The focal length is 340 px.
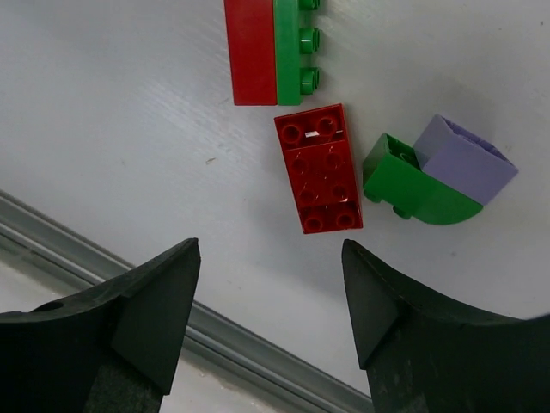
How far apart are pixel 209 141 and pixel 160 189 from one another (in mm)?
49

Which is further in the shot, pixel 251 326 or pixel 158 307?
pixel 251 326

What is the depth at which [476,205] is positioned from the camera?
13.8 centimetres

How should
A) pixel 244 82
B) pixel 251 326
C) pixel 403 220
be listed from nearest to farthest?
pixel 244 82 < pixel 403 220 < pixel 251 326

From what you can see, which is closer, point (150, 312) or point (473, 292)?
point (150, 312)

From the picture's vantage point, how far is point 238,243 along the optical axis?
0.214 m

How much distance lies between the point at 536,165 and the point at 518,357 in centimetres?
14.8

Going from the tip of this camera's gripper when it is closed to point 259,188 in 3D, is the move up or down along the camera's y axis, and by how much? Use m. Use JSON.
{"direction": "up", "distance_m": 0.028}

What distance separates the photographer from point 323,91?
0.528 ft

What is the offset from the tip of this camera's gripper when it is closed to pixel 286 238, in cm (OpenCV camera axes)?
(0.8, 0.2, 5.5)

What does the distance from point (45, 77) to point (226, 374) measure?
9.78 inches

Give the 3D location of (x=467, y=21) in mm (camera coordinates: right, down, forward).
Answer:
(75, -75, 136)

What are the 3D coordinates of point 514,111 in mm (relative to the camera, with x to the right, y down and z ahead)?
(102, -41, 147)

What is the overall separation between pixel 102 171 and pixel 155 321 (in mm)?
146

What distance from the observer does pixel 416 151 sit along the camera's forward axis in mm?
155

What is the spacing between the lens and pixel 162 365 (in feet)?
0.346

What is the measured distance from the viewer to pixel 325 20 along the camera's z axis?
14.7 centimetres

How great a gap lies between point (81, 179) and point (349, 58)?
0.182 metres

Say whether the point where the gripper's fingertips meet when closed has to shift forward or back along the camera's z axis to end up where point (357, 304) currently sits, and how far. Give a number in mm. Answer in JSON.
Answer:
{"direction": "back", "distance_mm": 32}

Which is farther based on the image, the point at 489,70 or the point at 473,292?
the point at 473,292

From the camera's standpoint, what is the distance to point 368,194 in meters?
0.153

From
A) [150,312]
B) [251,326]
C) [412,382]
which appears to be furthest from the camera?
[251,326]

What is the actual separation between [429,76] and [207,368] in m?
0.265

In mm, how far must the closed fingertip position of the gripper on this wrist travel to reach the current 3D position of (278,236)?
55

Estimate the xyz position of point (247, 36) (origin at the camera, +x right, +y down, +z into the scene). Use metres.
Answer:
(-0.013, -0.065, 0.130)

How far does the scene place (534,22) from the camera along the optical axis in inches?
5.19

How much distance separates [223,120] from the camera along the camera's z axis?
0.179 metres
